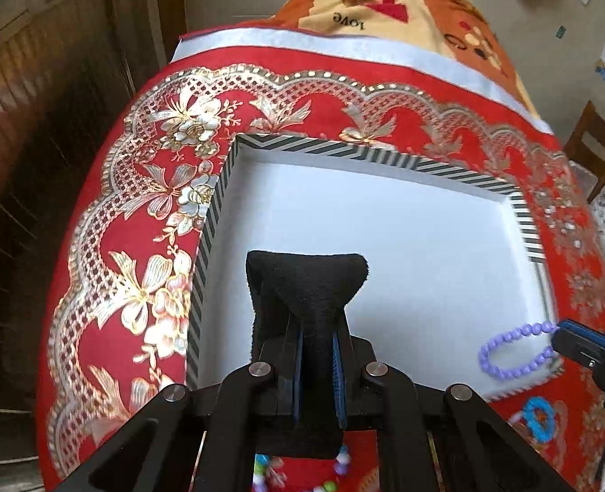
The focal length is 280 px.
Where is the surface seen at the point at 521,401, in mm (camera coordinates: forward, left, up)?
(179, -219, -156)

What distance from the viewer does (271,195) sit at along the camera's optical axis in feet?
0.82

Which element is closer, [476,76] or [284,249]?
[284,249]

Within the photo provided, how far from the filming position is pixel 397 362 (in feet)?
0.63

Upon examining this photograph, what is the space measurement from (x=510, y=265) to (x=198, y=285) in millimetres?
310

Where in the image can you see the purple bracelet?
(504, 373)

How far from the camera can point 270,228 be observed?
0.23m

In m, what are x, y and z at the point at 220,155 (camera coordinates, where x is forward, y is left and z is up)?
(0.269, 0.086, 0.094)

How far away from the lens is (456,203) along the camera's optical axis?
0.896 feet

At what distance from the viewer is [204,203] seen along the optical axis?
9.49 inches

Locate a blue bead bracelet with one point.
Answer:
(537, 420)

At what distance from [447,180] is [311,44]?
0.26 metres

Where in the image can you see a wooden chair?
[596,147]

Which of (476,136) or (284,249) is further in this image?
(476,136)

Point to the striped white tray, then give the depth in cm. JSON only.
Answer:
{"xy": [363, 155], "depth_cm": 25.3}

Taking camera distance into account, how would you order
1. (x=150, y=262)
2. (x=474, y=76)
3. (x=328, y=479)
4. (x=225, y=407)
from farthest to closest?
(x=474, y=76) → (x=150, y=262) → (x=328, y=479) → (x=225, y=407)

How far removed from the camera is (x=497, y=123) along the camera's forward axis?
33.4cm

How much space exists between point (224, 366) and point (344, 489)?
0.13 meters

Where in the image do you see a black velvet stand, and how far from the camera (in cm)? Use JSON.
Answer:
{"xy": [307, 286], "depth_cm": 11.5}

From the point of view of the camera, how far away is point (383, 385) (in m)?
0.07

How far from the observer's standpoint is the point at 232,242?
0.721ft

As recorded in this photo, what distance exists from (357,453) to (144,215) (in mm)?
271
